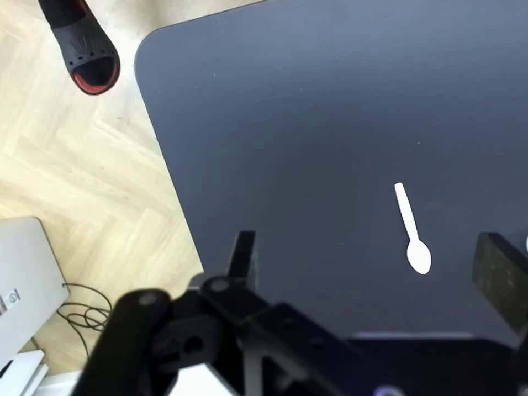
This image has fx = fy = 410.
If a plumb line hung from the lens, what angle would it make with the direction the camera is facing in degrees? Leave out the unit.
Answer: 20
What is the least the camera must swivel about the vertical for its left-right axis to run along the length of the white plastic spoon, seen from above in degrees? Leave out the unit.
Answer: 63
